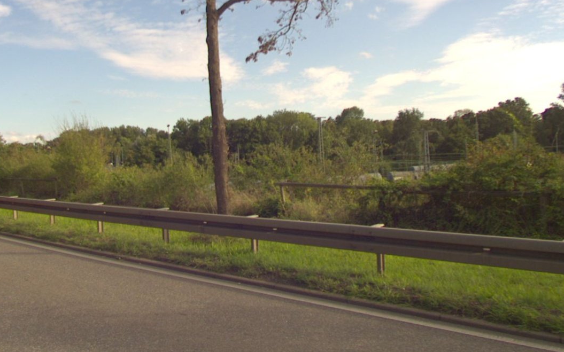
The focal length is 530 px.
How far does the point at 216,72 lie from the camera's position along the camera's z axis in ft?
28.6

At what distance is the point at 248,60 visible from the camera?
33.0ft

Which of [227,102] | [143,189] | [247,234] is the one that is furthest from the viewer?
[143,189]

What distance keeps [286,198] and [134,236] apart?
3774 millimetres

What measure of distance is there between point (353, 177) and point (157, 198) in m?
5.47

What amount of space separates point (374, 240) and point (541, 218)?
428 centimetres

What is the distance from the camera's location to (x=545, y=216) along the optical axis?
9.20 meters

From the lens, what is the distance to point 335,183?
46.0 ft

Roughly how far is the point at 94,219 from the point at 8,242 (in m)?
2.19

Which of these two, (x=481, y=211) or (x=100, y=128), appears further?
(x=100, y=128)

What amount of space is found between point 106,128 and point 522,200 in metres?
13.0

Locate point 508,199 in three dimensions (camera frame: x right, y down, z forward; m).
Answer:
(4.18, 0.41, 10.57)

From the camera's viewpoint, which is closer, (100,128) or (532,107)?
(532,107)

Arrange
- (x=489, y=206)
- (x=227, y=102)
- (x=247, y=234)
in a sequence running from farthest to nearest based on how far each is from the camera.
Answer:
1. (x=489, y=206)
2. (x=227, y=102)
3. (x=247, y=234)

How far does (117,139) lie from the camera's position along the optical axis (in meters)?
18.2

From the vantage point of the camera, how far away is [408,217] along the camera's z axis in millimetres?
10573

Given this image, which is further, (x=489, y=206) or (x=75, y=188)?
(x=75, y=188)

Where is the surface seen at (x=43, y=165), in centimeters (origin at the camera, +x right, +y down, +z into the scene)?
(-904, -38, 1927)

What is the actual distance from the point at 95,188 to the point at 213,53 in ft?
36.5

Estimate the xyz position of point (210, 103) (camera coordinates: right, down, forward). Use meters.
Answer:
(-1.20, -1.18, 8.82)

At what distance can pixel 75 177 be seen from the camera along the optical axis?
57.7 feet

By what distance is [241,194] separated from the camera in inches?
520

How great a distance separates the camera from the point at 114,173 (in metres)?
18.2
